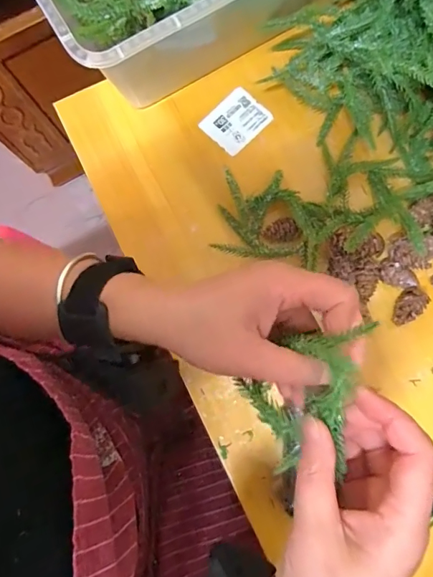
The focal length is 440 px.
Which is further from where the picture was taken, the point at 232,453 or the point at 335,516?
the point at 232,453

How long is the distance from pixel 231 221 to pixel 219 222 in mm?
12

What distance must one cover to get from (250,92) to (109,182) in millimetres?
168

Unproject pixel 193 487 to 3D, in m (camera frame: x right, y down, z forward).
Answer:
(-0.022, 0.193, 0.433)

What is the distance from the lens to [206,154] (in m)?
0.423

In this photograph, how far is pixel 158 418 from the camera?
1.572ft

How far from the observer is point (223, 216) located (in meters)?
0.403

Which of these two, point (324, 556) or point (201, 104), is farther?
point (201, 104)

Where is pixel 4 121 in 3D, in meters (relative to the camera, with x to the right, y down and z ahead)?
(-0.351, -0.278, 0.731)

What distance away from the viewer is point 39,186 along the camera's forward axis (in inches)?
47.08

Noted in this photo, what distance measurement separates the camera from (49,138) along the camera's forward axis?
2.648ft

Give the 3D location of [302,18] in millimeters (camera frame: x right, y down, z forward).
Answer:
(76, -236, 370)

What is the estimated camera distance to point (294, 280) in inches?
8.79

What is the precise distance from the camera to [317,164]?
1.345 feet

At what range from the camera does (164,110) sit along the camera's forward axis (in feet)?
1.418

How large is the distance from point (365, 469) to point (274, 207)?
23.0 centimetres

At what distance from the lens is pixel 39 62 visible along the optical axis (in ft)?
2.088

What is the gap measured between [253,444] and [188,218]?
0.686 feet

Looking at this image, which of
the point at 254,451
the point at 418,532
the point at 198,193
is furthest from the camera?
the point at 198,193

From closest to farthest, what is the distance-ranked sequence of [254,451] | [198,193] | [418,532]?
[418,532]
[254,451]
[198,193]

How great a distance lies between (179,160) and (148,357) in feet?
0.702

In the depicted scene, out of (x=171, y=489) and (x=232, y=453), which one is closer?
(x=232, y=453)

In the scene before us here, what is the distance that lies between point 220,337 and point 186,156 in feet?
0.818
